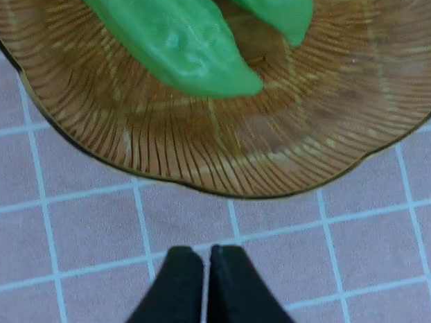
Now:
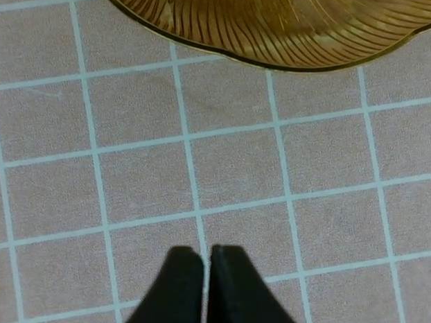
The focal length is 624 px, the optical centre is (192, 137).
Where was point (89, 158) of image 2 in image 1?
[50, 283]
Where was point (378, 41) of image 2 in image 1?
[332, 162]
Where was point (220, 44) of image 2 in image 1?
[178, 171]
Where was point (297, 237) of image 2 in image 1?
out of view
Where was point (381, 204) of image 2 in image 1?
[345, 316]
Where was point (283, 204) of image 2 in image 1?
hidden
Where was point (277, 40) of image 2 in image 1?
[233, 159]
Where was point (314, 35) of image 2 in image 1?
[270, 152]
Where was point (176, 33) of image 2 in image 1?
[133, 164]
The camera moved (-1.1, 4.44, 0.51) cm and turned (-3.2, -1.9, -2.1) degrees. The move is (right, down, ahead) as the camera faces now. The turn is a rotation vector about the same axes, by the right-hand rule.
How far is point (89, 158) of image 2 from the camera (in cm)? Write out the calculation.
Match in image 1: (50, 283)
Lens distortion: small
Corrected for the turn = (50, 283) rotated by (3.2, 1.9, 2.1) degrees = (69, 241)
Shift in y = 241 - 158 = 83 px
Pixels from centre = 241 - 137 = 104 px
Depth = (focal length × move down - pixels from centre × move ahead) / shift = (624 × 4.44 - 104 × 0.51) / 83 = (2770.56 - 53.04) / 83 = 2717.52 / 83 = 32.7 cm
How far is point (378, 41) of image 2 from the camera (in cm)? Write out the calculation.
Match in image 1: (332, 162)
Lens distortion: small
Corrected for the turn = (332, 162) rotated by (3.2, 1.9, 2.1) degrees = (353, 133)
Shift in y = 133 - 41 = 92 px
Pixels from centre = 133 - 137 = -4 px
Depth = (focal length × move down - pixels from centre × move ahead) / shift = (624 × 4.44 - (-4) × 0.51) / 92 = (2770.56 - (-2.04)) / 92 = 2772.6 / 92 = 30.1 cm
